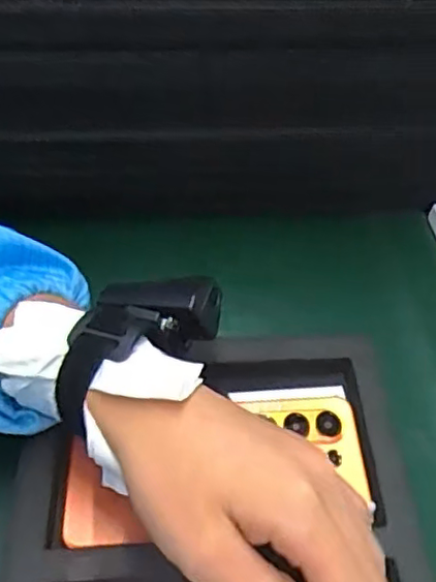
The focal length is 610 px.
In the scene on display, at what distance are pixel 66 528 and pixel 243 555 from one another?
5.03 inches

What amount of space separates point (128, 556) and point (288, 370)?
5.63 inches

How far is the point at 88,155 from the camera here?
0.451 metres

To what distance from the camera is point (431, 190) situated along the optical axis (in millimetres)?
502

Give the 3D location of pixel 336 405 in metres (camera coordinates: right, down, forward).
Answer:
(0.075, 0.068, 0.398)

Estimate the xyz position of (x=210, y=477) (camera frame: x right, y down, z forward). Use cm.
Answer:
(-0.3, 7.3, 26.8)

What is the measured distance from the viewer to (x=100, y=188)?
1.582ft

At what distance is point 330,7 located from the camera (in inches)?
14.50

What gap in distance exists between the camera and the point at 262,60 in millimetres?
399

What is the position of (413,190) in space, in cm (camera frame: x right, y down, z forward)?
(16.4, -8.6, 50.1)

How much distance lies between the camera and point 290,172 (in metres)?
0.479

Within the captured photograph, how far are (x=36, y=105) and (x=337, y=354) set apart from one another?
0.265 m

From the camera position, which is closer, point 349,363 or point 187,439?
point 187,439

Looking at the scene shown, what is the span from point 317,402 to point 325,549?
15.4 cm

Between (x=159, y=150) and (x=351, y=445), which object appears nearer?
(x=351, y=445)

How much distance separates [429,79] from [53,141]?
27.3cm

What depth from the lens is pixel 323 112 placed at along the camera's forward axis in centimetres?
43.0

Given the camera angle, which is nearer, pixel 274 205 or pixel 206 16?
pixel 206 16

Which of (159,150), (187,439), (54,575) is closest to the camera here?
(187,439)

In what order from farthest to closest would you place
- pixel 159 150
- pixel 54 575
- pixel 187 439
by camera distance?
pixel 159 150 > pixel 54 575 > pixel 187 439

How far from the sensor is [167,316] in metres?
0.347

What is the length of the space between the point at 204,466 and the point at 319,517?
5.0cm

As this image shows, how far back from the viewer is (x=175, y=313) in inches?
13.70
